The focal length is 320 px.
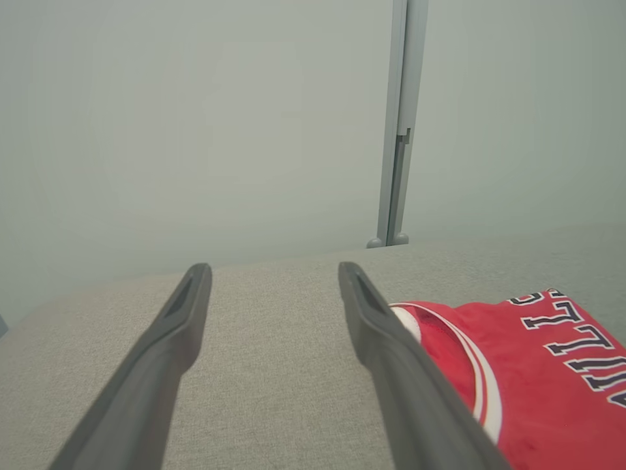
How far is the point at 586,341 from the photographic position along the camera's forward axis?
273 millimetres

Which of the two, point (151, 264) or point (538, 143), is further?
point (538, 143)

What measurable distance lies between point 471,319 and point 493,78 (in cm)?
67.3

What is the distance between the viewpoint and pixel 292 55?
24.78 inches

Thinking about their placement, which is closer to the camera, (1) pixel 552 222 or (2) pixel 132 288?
(2) pixel 132 288

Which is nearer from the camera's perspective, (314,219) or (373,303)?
(373,303)

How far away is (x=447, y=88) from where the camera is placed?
734 millimetres

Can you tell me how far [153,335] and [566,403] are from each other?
285 mm

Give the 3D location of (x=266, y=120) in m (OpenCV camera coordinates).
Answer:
(-0.097, -0.237, 0.661)

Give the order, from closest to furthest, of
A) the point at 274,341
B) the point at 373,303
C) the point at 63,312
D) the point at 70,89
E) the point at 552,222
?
the point at 373,303, the point at 274,341, the point at 63,312, the point at 70,89, the point at 552,222

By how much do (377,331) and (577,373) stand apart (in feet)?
0.865

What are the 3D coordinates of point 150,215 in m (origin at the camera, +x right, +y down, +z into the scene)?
(-0.357, -0.043, 0.669)

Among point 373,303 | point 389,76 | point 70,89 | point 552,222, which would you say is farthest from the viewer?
point 552,222

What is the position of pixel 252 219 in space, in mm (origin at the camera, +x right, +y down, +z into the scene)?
(-142, -37, 732)

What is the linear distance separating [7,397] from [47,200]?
1.593 ft

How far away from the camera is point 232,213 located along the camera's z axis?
2.348 ft

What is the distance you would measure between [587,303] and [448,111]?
0.520 metres

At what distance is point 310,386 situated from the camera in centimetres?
26.7

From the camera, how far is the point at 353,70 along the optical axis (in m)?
0.669

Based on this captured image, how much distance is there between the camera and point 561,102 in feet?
2.635

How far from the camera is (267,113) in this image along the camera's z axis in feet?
2.151

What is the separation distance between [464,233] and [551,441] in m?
0.737

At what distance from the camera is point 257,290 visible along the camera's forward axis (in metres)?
0.408
